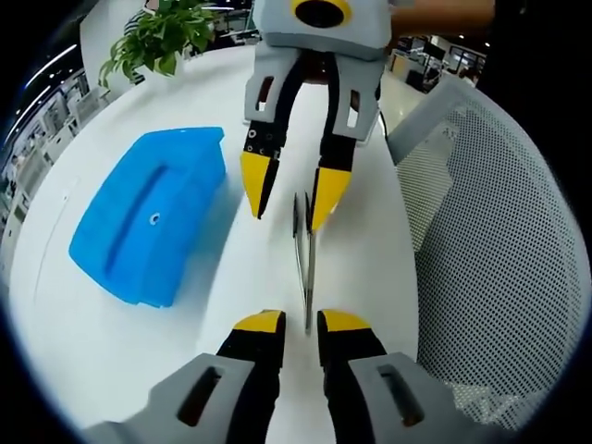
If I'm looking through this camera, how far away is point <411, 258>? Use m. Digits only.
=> 0.158
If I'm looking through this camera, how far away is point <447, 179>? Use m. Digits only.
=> 0.182
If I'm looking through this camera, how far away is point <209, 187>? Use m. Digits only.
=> 0.166
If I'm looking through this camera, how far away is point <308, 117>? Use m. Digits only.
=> 0.279
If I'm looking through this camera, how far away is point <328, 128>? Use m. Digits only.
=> 0.111
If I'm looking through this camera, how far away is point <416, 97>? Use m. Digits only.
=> 2.855
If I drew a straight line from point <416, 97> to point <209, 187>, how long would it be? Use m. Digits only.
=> 4.442
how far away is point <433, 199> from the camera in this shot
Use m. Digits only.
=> 0.198
